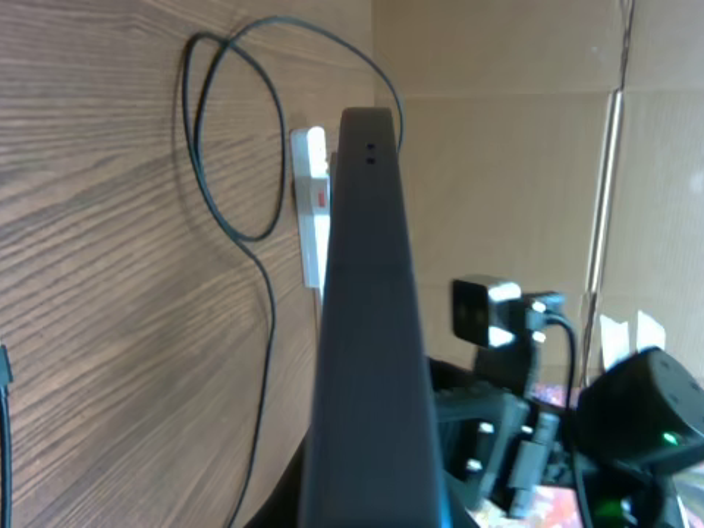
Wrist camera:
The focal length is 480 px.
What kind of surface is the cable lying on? It is lying on a brown surface with a wood-grain look.
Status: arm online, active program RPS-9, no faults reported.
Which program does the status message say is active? The active program is RPS-9.
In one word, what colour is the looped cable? Black
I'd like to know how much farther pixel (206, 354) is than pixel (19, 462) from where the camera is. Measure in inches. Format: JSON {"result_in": 6.6}
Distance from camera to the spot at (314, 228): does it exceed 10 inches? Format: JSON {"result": true}
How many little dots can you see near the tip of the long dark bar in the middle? There are two little dots near the tip.
